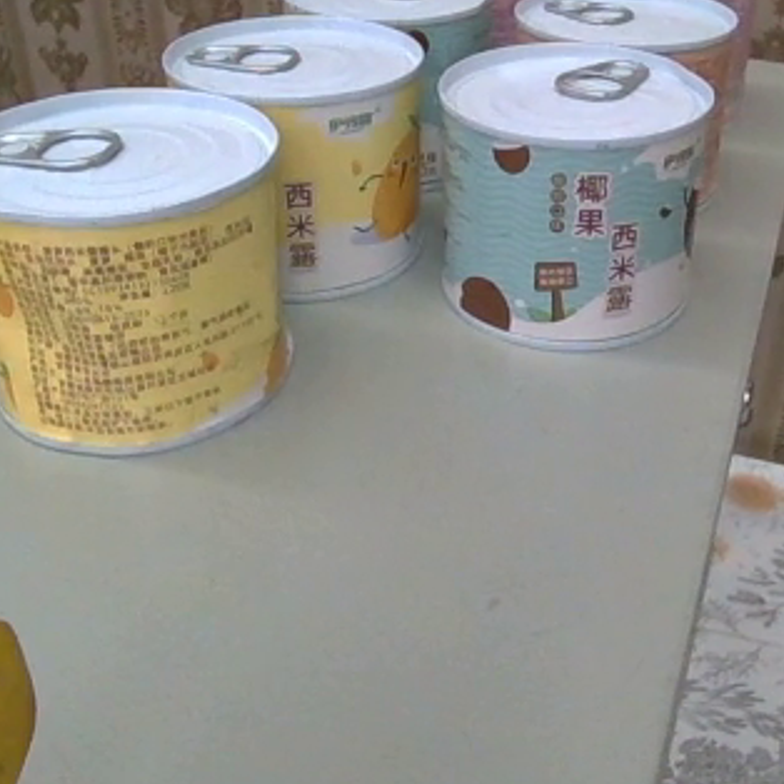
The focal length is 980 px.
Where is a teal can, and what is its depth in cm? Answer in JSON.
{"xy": [575, 141], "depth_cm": 23.6}
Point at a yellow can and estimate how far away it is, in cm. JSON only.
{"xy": [113, 218], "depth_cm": 19.4}
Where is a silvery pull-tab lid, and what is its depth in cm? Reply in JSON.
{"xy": [21, 148], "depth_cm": 22.6}
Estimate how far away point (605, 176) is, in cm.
24.1
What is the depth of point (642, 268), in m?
0.26
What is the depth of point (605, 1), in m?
0.35
